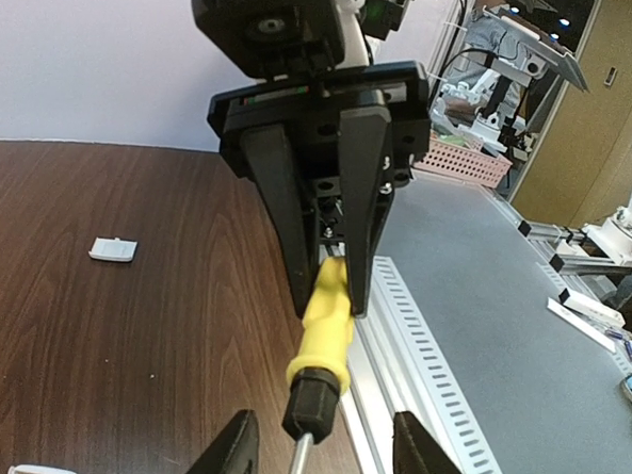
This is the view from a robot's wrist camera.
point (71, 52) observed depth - 0.474 m
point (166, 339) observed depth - 0.287 m
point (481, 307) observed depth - 0.434 m
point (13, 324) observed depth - 0.239 m
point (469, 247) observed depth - 0.554 m
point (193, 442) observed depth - 0.221 m
